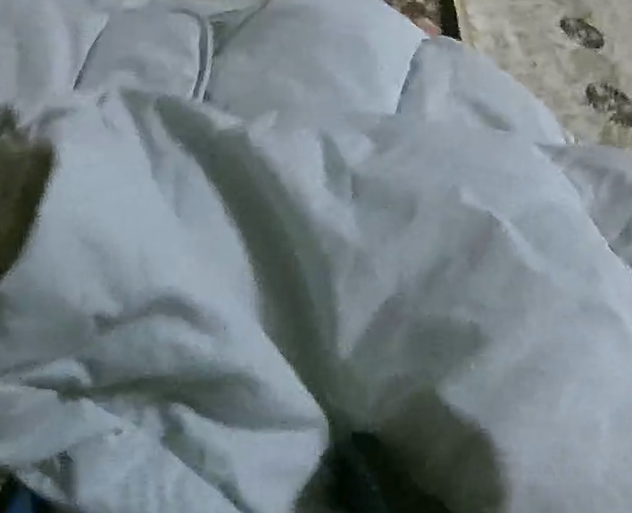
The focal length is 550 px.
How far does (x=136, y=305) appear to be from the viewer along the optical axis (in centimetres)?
9.4

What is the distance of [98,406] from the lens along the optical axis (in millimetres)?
93

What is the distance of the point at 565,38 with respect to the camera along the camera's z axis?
419 mm

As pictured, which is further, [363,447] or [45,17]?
[45,17]

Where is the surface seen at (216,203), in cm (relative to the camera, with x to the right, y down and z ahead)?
(-2.2, -1.2, 12.2)

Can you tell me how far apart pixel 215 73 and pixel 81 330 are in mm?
186

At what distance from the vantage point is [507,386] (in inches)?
4.19

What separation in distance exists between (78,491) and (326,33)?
0.785ft

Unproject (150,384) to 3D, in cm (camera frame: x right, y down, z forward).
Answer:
(-3.0, 2.4, 9.7)

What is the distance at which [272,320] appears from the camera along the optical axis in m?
0.116

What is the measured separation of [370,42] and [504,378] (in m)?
0.208

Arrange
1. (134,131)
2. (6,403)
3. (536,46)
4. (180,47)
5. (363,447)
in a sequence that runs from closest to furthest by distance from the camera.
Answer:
(6,403)
(363,447)
(134,131)
(180,47)
(536,46)

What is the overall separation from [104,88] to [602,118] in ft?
1.107

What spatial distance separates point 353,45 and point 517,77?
171mm

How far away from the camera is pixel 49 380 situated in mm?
87

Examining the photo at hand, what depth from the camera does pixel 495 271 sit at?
121 mm

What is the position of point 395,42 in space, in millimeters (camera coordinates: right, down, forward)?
(46, -112, 275)

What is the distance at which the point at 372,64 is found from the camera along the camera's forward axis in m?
0.258

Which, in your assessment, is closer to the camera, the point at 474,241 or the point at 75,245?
the point at 75,245

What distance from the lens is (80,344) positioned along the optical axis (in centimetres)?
9.0

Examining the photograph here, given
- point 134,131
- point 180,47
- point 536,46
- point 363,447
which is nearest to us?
point 363,447

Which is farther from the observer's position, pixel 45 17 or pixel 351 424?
pixel 45 17

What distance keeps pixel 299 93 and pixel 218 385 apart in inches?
6.75
